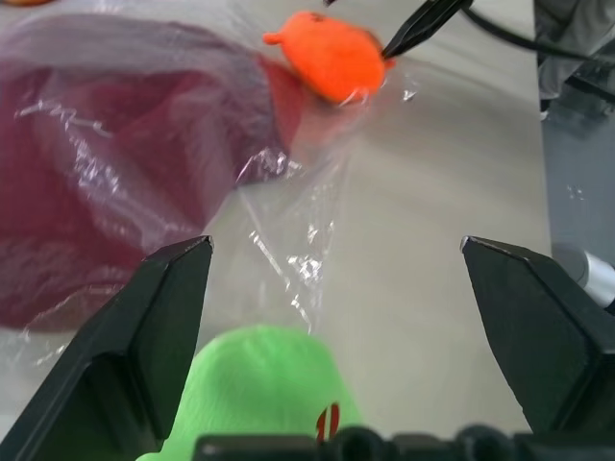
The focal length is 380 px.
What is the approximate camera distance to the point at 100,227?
0.16m

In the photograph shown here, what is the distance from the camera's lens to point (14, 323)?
0.15 meters

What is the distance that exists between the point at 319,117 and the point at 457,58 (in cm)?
17.5

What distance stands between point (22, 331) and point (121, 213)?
5.9cm

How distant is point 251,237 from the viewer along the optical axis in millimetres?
207

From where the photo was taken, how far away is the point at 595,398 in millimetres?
61

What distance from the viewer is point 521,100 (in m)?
0.33

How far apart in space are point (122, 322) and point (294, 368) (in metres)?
0.07

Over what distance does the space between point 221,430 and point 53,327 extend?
92mm

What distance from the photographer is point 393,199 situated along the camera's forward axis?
0.798 feet

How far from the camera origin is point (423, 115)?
29.5 cm

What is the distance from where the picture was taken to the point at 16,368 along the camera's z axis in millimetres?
144

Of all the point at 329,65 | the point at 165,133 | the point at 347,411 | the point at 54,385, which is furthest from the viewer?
the point at 329,65

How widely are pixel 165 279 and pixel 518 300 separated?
0.235 ft

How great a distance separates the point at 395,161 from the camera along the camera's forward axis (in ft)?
0.86

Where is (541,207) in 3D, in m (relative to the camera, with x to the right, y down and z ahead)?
(0.166, -0.016, 0.263)

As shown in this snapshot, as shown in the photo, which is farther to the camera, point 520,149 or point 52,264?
point 520,149

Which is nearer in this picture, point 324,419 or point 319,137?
point 324,419

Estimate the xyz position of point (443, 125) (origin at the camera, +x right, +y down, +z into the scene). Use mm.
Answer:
(108, -83, 294)

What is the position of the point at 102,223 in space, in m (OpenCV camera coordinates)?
(-0.087, -0.003, 0.162)

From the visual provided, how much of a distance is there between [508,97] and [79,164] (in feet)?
1.10

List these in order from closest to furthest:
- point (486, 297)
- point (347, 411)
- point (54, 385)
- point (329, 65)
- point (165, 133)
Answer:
point (54, 385) < point (486, 297) < point (347, 411) < point (165, 133) < point (329, 65)

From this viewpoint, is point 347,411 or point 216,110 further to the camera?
point 216,110
